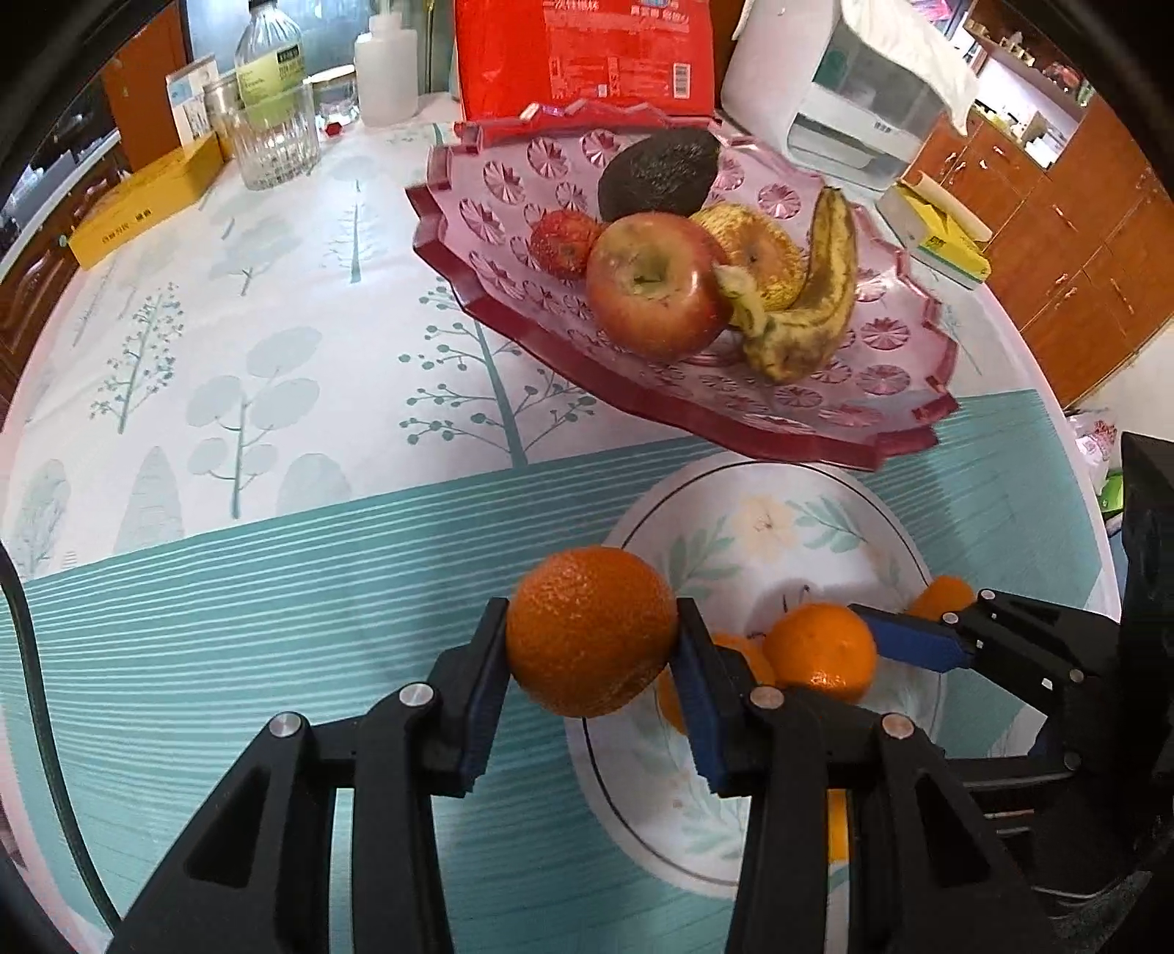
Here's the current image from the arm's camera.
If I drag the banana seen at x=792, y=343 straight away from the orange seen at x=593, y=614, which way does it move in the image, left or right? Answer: right
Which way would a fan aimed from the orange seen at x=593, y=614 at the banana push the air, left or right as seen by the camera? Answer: right
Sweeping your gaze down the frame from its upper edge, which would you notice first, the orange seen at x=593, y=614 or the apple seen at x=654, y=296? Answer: the apple
